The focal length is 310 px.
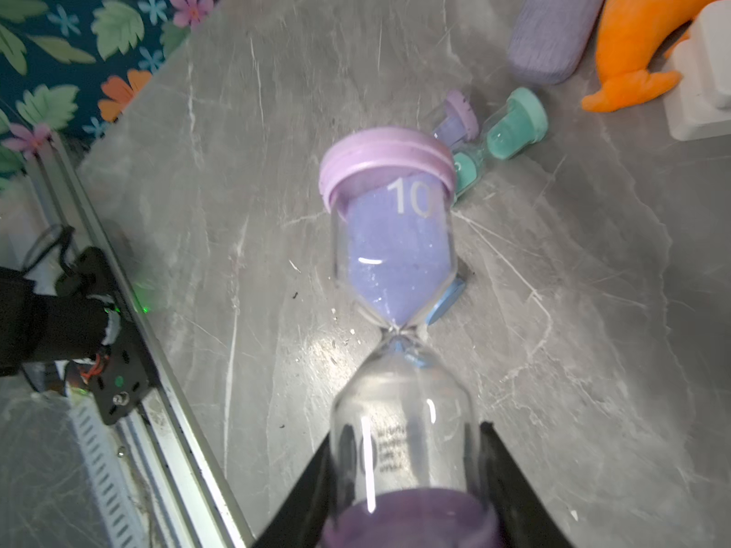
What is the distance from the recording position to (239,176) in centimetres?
37.4

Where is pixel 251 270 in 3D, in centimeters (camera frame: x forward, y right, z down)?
(34.4, -12.0, -0.4)

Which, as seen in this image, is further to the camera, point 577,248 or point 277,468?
point 277,468

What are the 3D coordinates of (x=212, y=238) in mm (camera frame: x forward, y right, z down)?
(372, -173, -38)

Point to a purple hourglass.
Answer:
[396,247]

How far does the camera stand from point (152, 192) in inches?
16.56

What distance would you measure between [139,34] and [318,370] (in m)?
0.501

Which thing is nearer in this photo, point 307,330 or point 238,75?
point 307,330

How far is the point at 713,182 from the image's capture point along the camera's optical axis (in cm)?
20.4

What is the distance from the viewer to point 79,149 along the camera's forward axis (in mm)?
502

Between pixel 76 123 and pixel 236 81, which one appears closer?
pixel 236 81

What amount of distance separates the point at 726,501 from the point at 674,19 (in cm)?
30.6

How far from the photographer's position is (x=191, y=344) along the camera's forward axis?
0.356m

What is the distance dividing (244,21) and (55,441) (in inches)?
20.77

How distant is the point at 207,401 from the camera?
0.337m

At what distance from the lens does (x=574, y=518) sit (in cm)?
20.7

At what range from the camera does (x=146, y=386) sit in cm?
35.4

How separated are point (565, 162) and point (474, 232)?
0.094m
